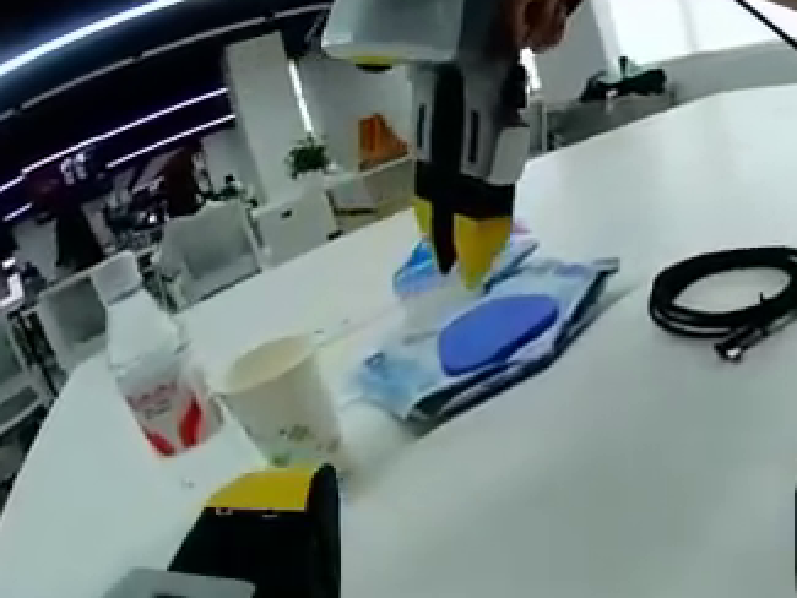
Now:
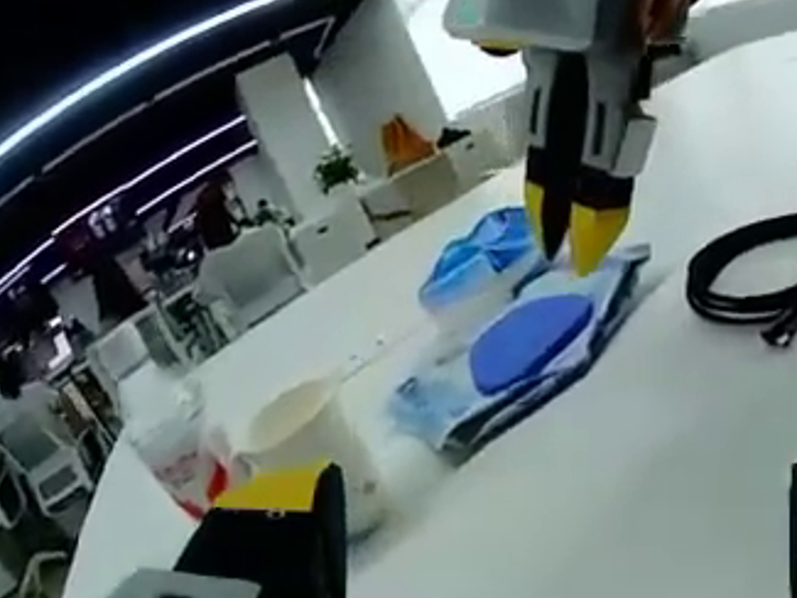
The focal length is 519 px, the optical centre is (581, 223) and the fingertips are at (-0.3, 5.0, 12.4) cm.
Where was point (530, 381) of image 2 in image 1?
[496, 366]
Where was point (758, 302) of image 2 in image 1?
[715, 319]
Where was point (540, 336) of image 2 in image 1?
[507, 329]
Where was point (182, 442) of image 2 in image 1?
[164, 372]
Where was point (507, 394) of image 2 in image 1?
[472, 375]
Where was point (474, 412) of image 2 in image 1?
[440, 388]
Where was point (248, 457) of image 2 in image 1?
[222, 397]
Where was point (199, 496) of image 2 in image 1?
[170, 429]
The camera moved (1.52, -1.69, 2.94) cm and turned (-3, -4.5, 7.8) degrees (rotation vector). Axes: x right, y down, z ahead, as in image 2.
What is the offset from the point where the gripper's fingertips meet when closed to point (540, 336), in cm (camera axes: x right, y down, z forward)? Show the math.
In image 1: (507, 329)
Lens distortion: small
With the camera's turn undone = (507, 329) rotated by (3, 4.5, -7.8) degrees = (562, 307)
Shift in y = 307 - 336 = -29 px
Pixels from centre = 307 - 223 = 84 px
Depth = (focal length * move down - pixels from centre * move ahead) / shift = (519 * (-1.69) - 84 * 2.94) / (-29) = (-877.11 - 246.96) / (-29) = -1124.07 / (-29) = 38.8 cm
Right of the camera ≈ -3.1 cm
Down from the camera ≈ 8.6 cm
From the fingertips = (right, down, depth) - fingertips = (-3.1, 8.6, 38.8) - (-0.3, 5.0, 12.4) = (-2.8, 3.6, 26.4) cm
Would closing now pinch that exact spot? no
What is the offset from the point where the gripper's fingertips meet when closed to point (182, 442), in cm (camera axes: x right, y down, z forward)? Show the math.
In image 1: (164, 372)
Lens distortion: too large to triangulate
Depth ≈ 19.8 cm
Right of the camera ≈ -21.4 cm
Down from the camera ≈ 11.8 cm
From the fingertips = (right, down, depth) - fingertips = (-21.4, 11.8, 19.8) - (-0.3, 5.0, 12.4) = (-21.1, 6.8, 7.4) cm
Would closing now pinch that exact spot? no
